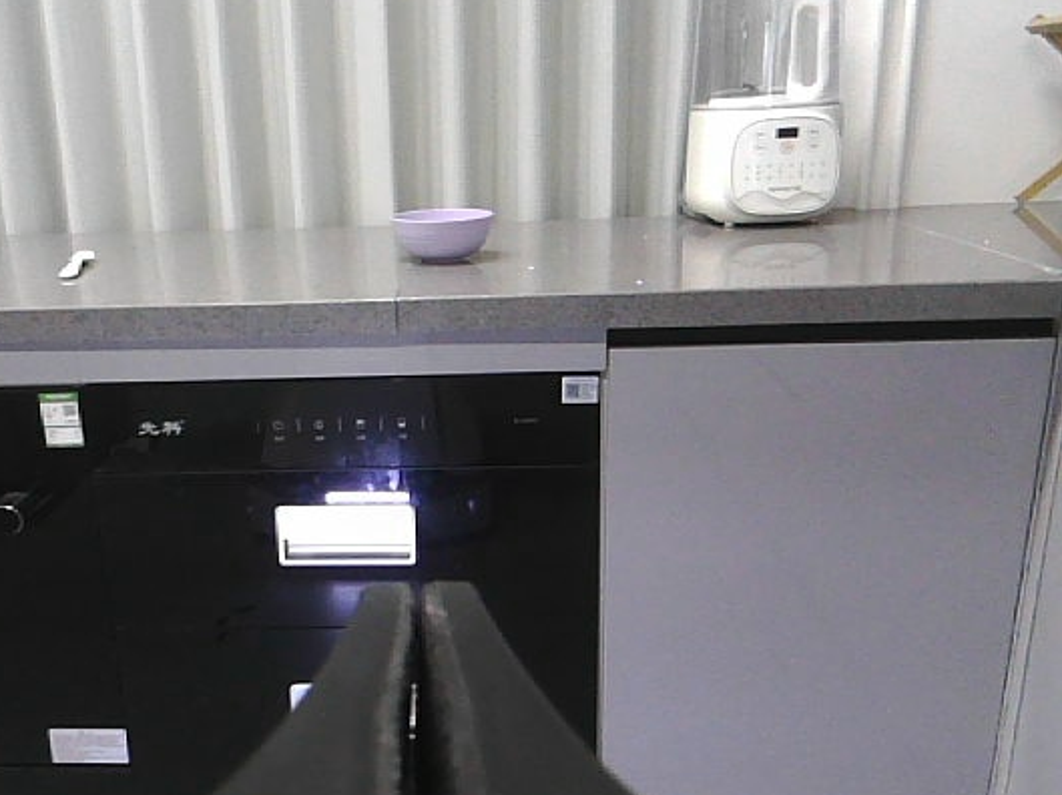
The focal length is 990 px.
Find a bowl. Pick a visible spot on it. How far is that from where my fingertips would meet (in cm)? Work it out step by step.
Where the fingertips would meet: pixel (421, 655), depth ≈ 12.0 cm
Bowl: pixel (432, 233), depth ≈ 122.9 cm
Forward = object depth − fingertip depth = 122.9 − 12.0 = 110.9 cm
Right of the fingertips ≈ 1.5 cm
Down from the fingertips ≈ -24.4 cm
Straight-line distance = √(forward² + right² + down²) = √(110.9² + 1.5² + (-24.4)²) = 113.6 cm
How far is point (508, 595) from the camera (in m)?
1.173
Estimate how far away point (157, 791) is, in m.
1.283
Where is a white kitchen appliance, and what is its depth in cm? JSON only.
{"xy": [763, 139], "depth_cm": 138.5}
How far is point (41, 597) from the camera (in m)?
1.191
